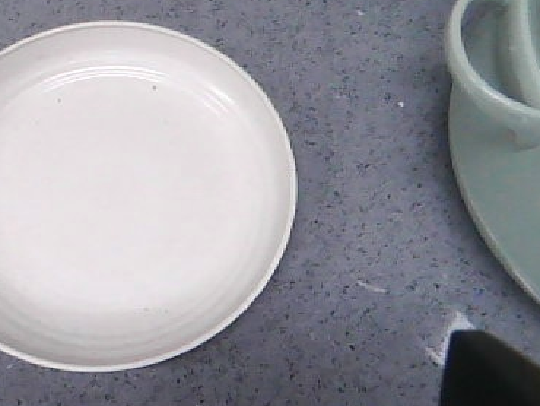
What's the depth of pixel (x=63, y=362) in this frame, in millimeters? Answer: ~330 mm
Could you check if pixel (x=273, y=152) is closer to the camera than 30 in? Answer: Yep
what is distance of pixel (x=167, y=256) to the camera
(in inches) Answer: ~14.6 in
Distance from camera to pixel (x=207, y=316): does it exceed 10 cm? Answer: Yep
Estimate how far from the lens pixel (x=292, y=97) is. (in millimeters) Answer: ~427 mm
